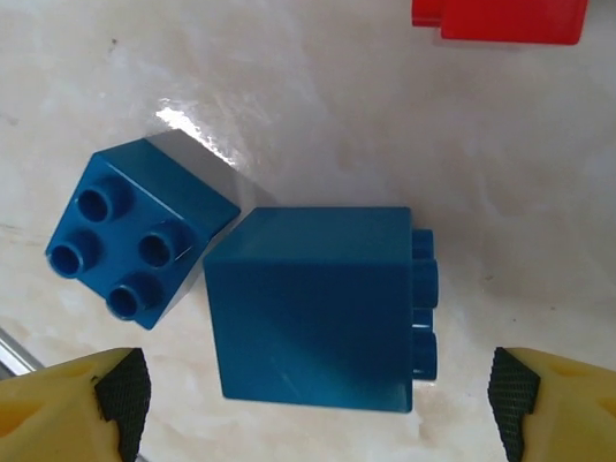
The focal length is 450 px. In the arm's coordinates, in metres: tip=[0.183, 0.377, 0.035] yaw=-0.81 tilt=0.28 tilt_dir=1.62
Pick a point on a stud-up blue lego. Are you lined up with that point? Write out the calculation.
Stud-up blue lego: pixel (139, 235)
Spot straight below the gripper: (321, 370)
Gap right in the image ≈ -0.041 m
Gap up in the image ≈ 0.025 m
Image right, in the arm's axes = (cos(yaw), sin(yaw)) = (cos(-0.81), sin(-0.81)) = (0.689, -0.724)
Image up, in the arm's axes = (-sin(yaw), cos(yaw)) = (0.724, 0.689)
Move = gap right * image right + gap up * image up = -0.041 * (0.689, -0.724) + 0.025 * (0.724, 0.689) = (-0.010, 0.047) m
Goal = tip + move = (0.183, 0.377) + (-0.010, 0.047) = (0.173, 0.424) m
Length of the move = sqrt((-0.010)^2 + 0.047^2) = 0.048 m
Lined up (within 0.02 m)? 0.048 >= 0.02, so no
